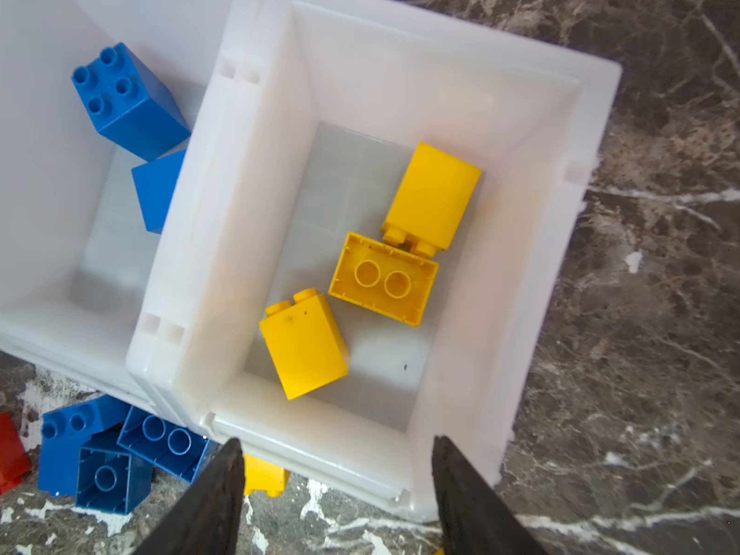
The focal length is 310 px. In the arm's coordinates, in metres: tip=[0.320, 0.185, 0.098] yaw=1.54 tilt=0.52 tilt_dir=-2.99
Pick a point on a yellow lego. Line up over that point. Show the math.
Yellow lego: at (439, 181)
Spot straight below the gripper: (348, 377)
Offset right in the picture ≈ 0.044 m
Offset up in the picture ≈ 0.093 m
Picture right, in the arm's axes = (cos(yaw), sin(yaw)) = (cos(1.54), sin(1.54)) = (0.031, 1.000)
Picture up, in the arm's axes = (-sin(yaw), cos(yaw)) = (-1.000, 0.031)
Move = offset right × picture right + offset up × picture up = 0.044 × (0.031, 1.000) + 0.093 × (-1.000, 0.031) = (-0.092, 0.047) m
Target = tip + move = (0.320, 0.185) + (-0.092, 0.047) = (0.228, 0.232) m
Distance to move = √((-0.092)² + 0.047²) = 0.103 m
Already lined up (within 0.02 m)? 0.103 ≥ 0.02, so no
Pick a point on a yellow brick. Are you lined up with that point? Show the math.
Yellow brick: at (383, 280)
Spot straight below the gripper: (348, 377)
Offset right in the picture ≈ 0.019 m
Offset up in the picture ≈ 0.051 m
Picture right, in the arm's axes = (cos(yaw), sin(yaw)) = (cos(1.54), sin(1.54)) = (0.031, 1.000)
Picture up, in the arm's axes = (-sin(yaw), cos(yaw)) = (-1.000, 0.031)
Move = offset right × picture right + offset up × picture up = 0.019 × (0.031, 1.000) + 0.051 × (-1.000, 0.031) = (-0.050, 0.021) m
Target = tip + move = (0.320, 0.185) + (-0.050, 0.021) = (0.270, 0.206) m
Distance to move = √((-0.050)² + 0.021²) = 0.054 m
Lined up (within 0.02 m)? 0.054 ≥ 0.02, so no
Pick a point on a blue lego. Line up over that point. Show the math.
Blue lego: at (130, 104)
Spot straight below the gripper: (348, 377)
Offset right in the picture ≈ -0.103 m
Offset up in the picture ≈ 0.132 m
Picture right, in the arm's axes = (cos(yaw), sin(yaw)) = (cos(1.54), sin(1.54)) = (0.031, 1.000)
Picture up, in the arm's axes = (-sin(yaw), cos(yaw)) = (-1.000, 0.031)
Move = offset right × picture right + offset up × picture up = -0.103 × (0.031, 1.000) + 0.132 × (-1.000, 0.031) = (-0.135, -0.099) m
Target = tip + move = (0.320, 0.185) + (-0.135, -0.099) = (0.185, 0.086) m
Distance to move = √((-0.135)² + (-0.099)²) = 0.167 m
Already lined up (within 0.02 m)? 0.167 ≥ 0.02, so no
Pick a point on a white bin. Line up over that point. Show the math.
White bin: at (337, 83)
Spot straight below the gripper: (348, 377)
Offset right in the picture ≈ -0.002 m
Offset up in the picture ≈ 0.133 m
Picture right, in the arm's axes = (cos(yaw), sin(yaw)) = (cos(1.54), sin(1.54)) = (0.031, 1.000)
Picture up, in the arm's axes = (-sin(yaw), cos(yaw)) = (-1.000, 0.031)
Move = offset right × picture right + offset up × picture up = -0.002 × (0.031, 1.000) + 0.133 × (-1.000, 0.031) = (-0.133, 0.002) m
Target = tip + move = (0.320, 0.185) + (-0.133, 0.002) = (0.187, 0.187) m
Distance to move = √((-0.133)² + 0.002²) = 0.133 m
Already lined up (within 0.02 m)? 0.133 ≥ 0.02, so no
